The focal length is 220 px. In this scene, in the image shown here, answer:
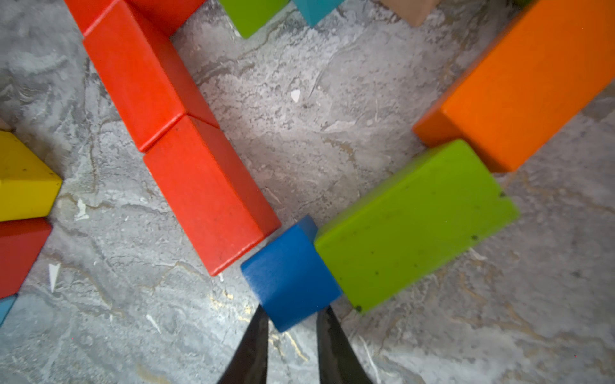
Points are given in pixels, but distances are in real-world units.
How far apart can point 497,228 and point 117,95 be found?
161mm

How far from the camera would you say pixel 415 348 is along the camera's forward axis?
4.00 inches

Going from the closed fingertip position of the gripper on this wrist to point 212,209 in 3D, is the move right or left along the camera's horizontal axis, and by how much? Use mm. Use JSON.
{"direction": "left", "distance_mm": 36}

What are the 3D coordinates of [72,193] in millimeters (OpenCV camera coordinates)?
(-147, 3, 142)

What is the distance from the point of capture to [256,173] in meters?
0.116

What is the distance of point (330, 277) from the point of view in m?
0.082

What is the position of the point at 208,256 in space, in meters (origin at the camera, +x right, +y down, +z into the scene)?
(-0.037, 0.027, 0.092)

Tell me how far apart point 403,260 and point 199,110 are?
0.108 meters

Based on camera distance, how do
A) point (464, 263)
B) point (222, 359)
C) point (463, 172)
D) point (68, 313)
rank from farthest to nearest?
point (68, 313) → point (222, 359) → point (464, 263) → point (463, 172)

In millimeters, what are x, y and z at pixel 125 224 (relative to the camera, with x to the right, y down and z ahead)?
(-106, 20, 134)

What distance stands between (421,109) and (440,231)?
5.4 centimetres

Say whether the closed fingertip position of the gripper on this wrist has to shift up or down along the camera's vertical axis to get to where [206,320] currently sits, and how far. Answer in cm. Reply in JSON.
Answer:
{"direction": "down", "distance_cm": 2.0}

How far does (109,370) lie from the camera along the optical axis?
13.9 cm

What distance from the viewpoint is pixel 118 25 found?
98 mm

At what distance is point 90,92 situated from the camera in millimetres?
138

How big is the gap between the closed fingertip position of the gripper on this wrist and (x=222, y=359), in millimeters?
64

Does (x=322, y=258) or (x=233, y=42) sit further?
(x=233, y=42)

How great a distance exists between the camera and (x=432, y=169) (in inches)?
2.98

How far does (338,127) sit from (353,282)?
67 mm

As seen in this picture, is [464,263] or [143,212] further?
[143,212]

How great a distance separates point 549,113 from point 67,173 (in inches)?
9.58

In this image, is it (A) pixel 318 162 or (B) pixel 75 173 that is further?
(B) pixel 75 173

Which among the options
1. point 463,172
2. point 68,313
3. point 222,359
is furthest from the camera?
point 68,313

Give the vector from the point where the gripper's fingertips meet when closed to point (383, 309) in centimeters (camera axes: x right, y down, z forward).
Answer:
(4.2, 0.4, 0.9)

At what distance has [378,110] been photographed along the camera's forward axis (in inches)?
4.03

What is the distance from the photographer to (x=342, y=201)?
0.107 m
